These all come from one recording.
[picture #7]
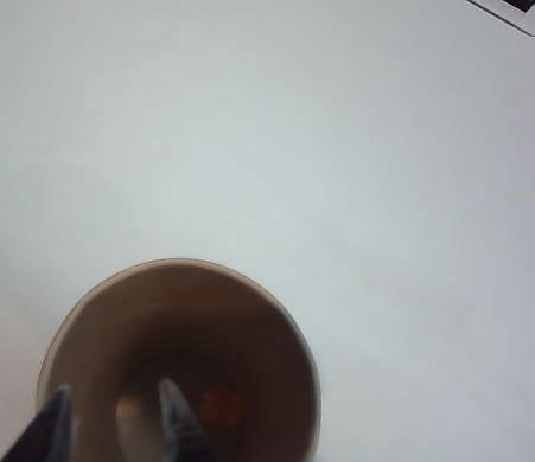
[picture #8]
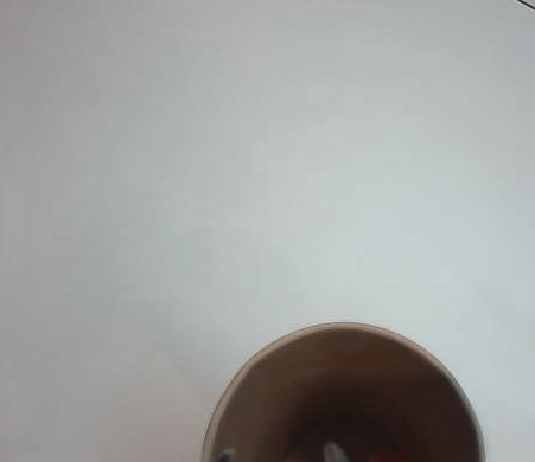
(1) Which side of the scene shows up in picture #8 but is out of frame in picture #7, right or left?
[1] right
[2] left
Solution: [2] left
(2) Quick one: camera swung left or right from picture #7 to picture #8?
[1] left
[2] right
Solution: [1] left
